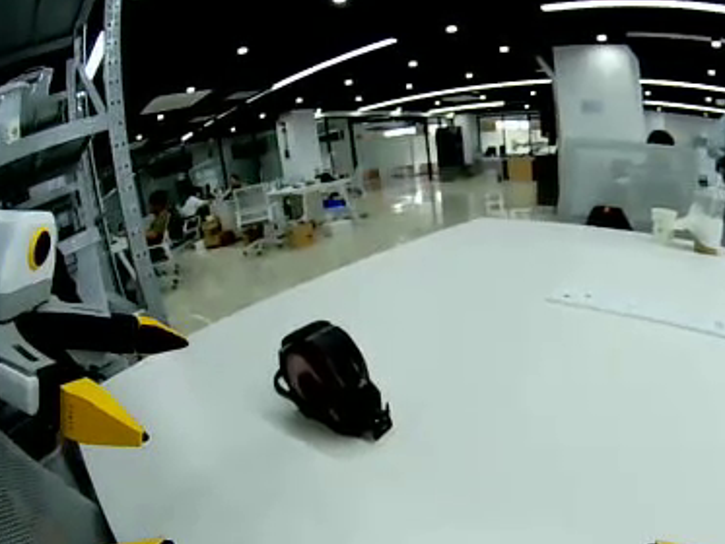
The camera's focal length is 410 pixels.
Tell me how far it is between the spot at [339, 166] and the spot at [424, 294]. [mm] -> It comes to 5164 mm.
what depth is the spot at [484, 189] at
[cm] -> About 509.6 cm from the camera.
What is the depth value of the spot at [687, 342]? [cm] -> Roughly 36.2 cm.
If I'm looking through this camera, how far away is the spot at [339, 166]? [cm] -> 555.3 cm from the camera.
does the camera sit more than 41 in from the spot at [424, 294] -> nope
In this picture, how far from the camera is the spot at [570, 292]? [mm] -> 550 mm.
